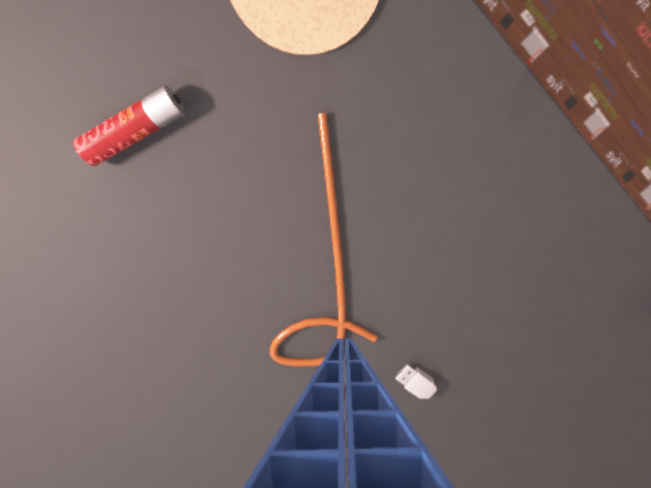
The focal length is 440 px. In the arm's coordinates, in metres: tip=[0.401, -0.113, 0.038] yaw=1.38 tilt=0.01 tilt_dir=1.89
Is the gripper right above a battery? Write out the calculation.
Battery: at (130, 126)
Spot straight below the gripper: (340, 269)
Gap right in the picture ≈ -0.120 m
Gap up in the picture ≈ 0.096 m
Picture right, in the arm's axes = (cos(yaw), sin(yaw)) = (cos(1.38), sin(1.38)) = (0.190, 0.982)
Picture up, in the arm's axes = (-sin(yaw), cos(yaw)) = (-0.982, 0.190)
Move = gap right · picture right + gap up · picture up = -0.120 · (0.190, 0.982) + 0.096 · (-0.982, 0.190) = (-0.117, -0.100) m
Goal = tip + move = (0.401, -0.113) + (-0.117, -0.100) = (0.284, -0.213) m
Distance to move = √((-0.117)² + (-0.100)²) = 0.154 m
Lined up (within 0.02 m)? 0.154 ≥ 0.02, so no
